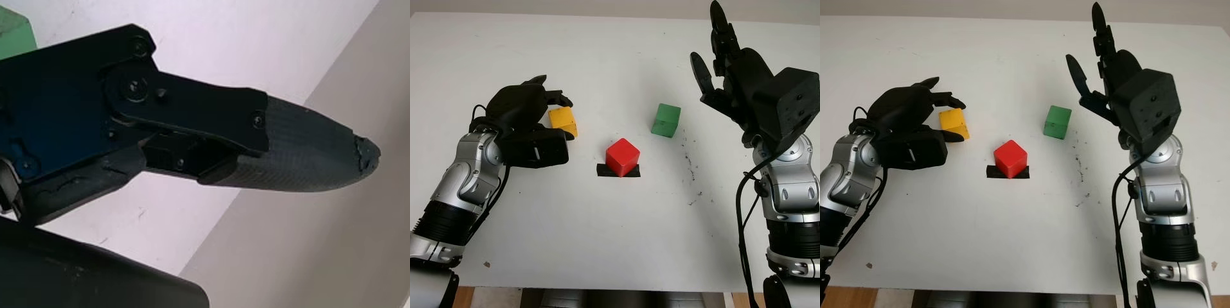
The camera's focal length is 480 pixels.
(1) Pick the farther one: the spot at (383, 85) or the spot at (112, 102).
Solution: spot at (383, 85)
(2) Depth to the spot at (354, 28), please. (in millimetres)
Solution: 850
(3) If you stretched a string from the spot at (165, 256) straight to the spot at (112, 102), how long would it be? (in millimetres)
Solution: 529
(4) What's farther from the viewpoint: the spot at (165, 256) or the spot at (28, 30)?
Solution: spot at (165, 256)
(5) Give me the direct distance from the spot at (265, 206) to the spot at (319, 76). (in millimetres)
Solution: 238
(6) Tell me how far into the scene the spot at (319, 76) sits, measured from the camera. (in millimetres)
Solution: 816
